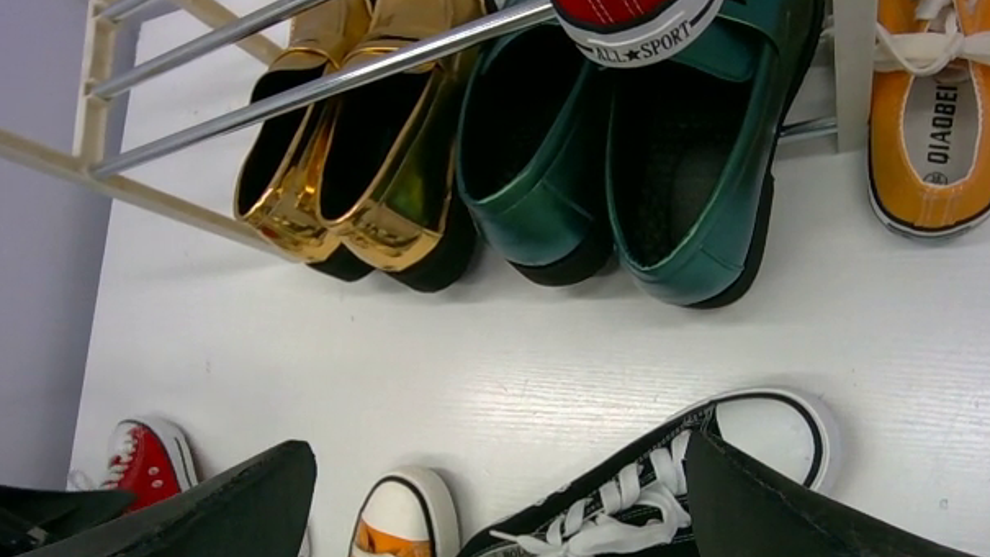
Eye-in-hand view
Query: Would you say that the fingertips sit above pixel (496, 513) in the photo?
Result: yes
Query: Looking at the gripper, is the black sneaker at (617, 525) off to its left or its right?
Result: right
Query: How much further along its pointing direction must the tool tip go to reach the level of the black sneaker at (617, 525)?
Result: about 2.9 inches
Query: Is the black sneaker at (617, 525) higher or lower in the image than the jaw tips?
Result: lower
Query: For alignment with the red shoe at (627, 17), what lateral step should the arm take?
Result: right by 1.7 inches
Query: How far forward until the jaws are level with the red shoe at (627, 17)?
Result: about 5.8 inches
